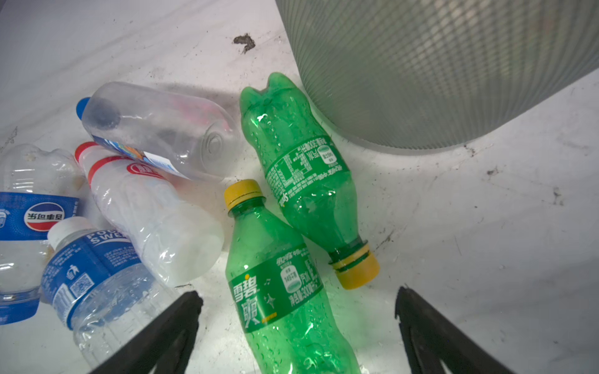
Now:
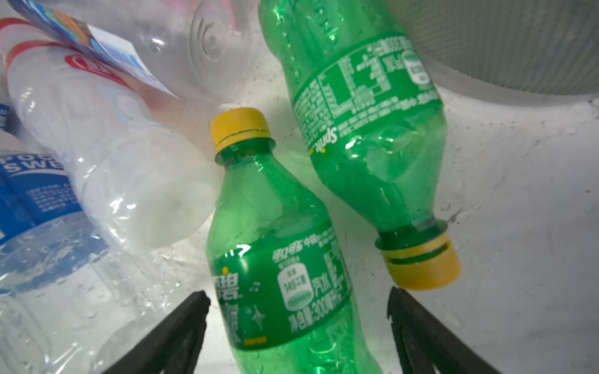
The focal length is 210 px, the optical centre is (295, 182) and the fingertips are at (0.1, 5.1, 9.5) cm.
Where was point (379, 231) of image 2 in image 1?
[328, 252]
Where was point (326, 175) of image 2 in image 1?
[289, 219]
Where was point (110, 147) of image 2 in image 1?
[158, 221]
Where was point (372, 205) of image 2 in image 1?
[320, 235]
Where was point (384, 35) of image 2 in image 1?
[306, 140]
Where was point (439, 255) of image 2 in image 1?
[364, 260]
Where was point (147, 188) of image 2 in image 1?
[181, 243]
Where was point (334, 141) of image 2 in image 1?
[287, 200]
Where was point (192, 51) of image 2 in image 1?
[202, 153]
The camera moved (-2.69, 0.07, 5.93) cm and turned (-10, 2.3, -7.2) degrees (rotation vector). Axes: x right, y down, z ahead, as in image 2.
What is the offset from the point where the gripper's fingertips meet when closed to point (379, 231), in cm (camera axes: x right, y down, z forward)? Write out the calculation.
Match in image 1: (328, 252)
Lens distortion: small
Corrected for the turn = (328, 252) rotated by (10, -2.3, 7.2) degrees = (312, 216)
Shift in x = 312 - 379 = -67 px
Pixels from centre = 312 - 295 = 17 px
Depth = (focal length * move right - pixels from centre * move ahead) / shift = (210 * (-2.69) - 17 * 5.93) / (-67) = (-564.9 - 100.81) / (-67) = -665.71 / (-67) = 9.9 cm
Right of the camera = (x - centre x) * depth / focal length = (379 - 295) * 9.9 / 210 = 4.0 cm
Down from the camera = (y - centre y) * depth / focal length = (231 - 182) * 9.9 / 210 = 2.3 cm
From the fingertips = (right, down, depth) - fingertips = (4.0, 2.3, 9.9) - (0.1, 5.1, 9.5) = (3.9, -2.8, 0.4) cm
Between the fingers? no
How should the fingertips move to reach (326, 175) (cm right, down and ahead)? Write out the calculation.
Match in image 1: (289, 219)
Lens distortion: small
Corrected for the turn = (289, 219) rotated by (10, -2.3, 7.2) degrees = (278, 181)
Shift in x = 278 - 326 = -48 px
Pixels from centre = 278 - 295 = -17 px
Depth = (focal length * move right - pixels from centre * move ahead) / shift = (210 * (-2.69) - (-17) * 5.93) / (-48) = (-564.9 - (-100.81)) / (-48) = -464.09 / (-48) = 9.7 cm
Right of the camera = (x - centre x) * depth / focal length = (326 - 295) * 9.7 / 210 = 1.4 cm
Down from the camera = (y - centre y) * depth / focal length = (175 - 182) * 9.7 / 210 = -0.3 cm
From the fingertips = (right, down, depth) - fingertips = (1.4, -0.3, 9.7) - (0.1, 5.1, 9.5) = (1.3, -5.4, 0.2) cm
Between the fingers? no
